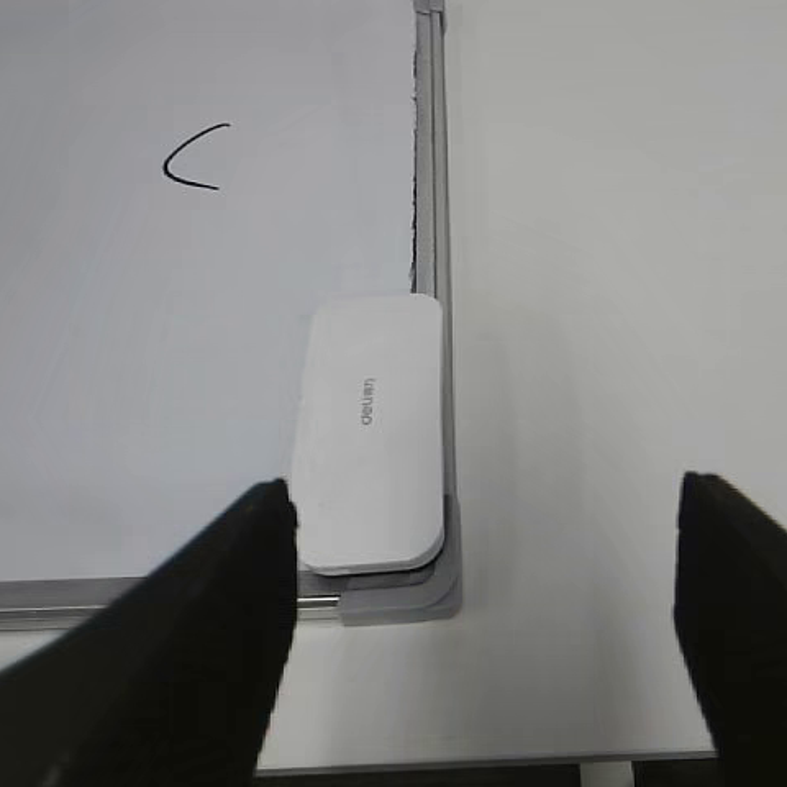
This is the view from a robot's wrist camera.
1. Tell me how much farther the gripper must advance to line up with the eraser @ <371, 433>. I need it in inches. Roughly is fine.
8
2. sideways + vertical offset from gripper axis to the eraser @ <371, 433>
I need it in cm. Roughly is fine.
left by 4 / down by 9
